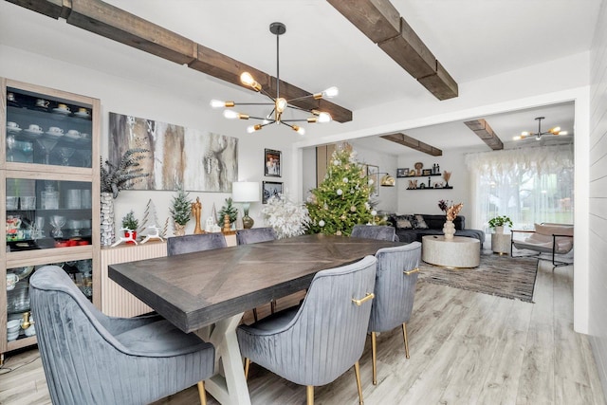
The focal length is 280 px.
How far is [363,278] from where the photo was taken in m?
1.32

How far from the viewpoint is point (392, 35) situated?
1.99 meters

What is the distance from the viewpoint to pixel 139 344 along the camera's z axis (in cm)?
134

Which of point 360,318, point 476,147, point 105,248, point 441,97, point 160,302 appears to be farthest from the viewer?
point 476,147

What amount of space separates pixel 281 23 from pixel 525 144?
6560 millimetres

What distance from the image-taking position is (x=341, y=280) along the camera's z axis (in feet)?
3.99

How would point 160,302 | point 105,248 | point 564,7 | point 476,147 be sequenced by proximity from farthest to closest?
point 476,147 → point 105,248 → point 564,7 → point 160,302

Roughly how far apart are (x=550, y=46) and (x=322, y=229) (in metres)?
3.08

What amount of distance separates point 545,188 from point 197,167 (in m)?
7.02

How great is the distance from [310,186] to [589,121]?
3.92 m

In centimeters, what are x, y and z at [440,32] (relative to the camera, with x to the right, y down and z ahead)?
(109, -135, 225)

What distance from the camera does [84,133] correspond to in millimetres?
2459

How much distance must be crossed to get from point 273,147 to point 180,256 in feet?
9.29

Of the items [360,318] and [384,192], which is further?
[384,192]

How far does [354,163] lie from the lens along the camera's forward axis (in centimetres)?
404

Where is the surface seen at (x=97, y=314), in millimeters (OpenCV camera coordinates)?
(-1051, 570, 1440)

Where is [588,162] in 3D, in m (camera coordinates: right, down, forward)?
(2.42, -0.34, 2.40)

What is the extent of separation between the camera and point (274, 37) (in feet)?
7.53

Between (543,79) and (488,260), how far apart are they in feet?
12.1

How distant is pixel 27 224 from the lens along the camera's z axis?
7.41 feet

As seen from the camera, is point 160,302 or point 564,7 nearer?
point 160,302

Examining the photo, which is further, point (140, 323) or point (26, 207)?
point (26, 207)

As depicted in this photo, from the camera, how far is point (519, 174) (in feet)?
21.0
